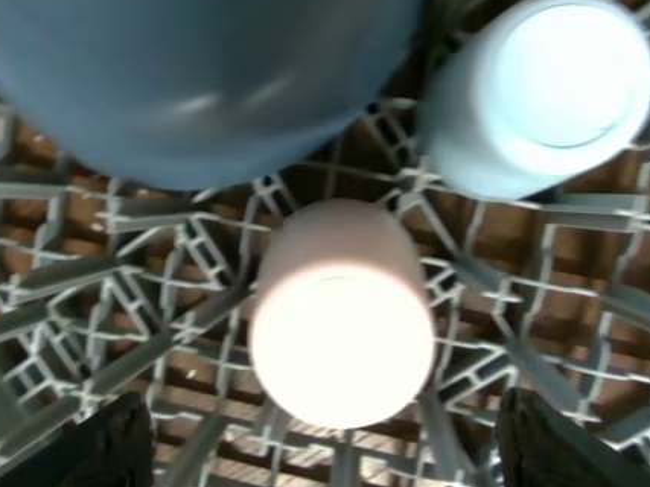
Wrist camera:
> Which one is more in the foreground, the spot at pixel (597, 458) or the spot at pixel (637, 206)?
spot at pixel (597, 458)
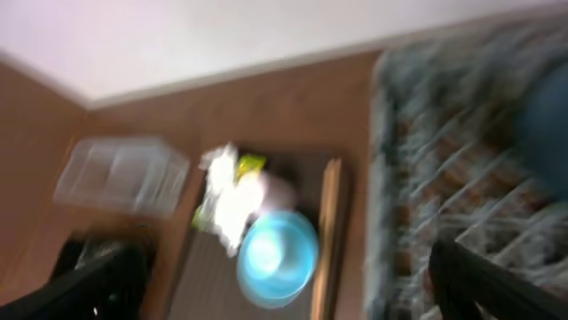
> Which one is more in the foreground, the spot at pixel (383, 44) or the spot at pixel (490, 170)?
spot at pixel (490, 170)
